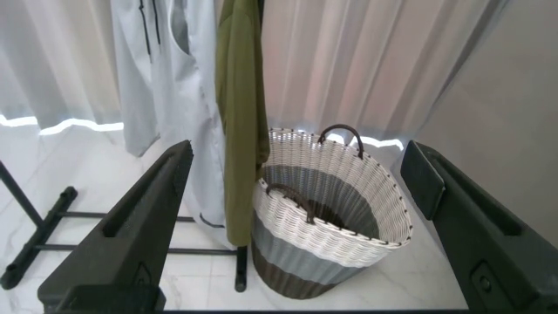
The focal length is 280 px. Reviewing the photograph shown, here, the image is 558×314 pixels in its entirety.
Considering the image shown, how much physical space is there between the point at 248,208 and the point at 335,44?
1009 mm

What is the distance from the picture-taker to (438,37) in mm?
1387

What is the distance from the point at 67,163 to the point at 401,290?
5.023 ft

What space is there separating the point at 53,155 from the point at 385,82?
5.580 ft

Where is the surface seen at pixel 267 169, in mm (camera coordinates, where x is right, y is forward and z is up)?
(-37, 998, -46)

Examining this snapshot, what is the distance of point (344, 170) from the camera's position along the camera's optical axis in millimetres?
950

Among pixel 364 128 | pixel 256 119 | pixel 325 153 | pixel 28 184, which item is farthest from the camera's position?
pixel 364 128

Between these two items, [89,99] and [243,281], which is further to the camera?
[89,99]

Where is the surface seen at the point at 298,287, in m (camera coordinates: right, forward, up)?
(0.066, 0.892, -0.416)

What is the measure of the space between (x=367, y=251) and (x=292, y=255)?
0.706ft

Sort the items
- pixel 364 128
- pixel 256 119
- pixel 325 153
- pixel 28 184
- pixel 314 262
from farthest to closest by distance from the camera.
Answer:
pixel 364 128, pixel 28 184, pixel 325 153, pixel 314 262, pixel 256 119

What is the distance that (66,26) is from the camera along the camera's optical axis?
1.197 meters

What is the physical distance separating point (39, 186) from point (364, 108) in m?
1.625

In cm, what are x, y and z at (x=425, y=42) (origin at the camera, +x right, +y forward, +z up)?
(74.2, 140.0, 57.3)

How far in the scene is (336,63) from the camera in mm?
1427

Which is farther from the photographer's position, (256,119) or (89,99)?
(89,99)

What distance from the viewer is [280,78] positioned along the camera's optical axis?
58.23 inches

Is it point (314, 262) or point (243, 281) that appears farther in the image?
point (243, 281)

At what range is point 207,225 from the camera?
0.914m

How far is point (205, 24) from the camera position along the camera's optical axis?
1.536 ft

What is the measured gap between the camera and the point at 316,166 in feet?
3.278

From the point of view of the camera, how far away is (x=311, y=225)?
68.3 centimetres

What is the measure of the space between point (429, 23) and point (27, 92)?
1954 mm
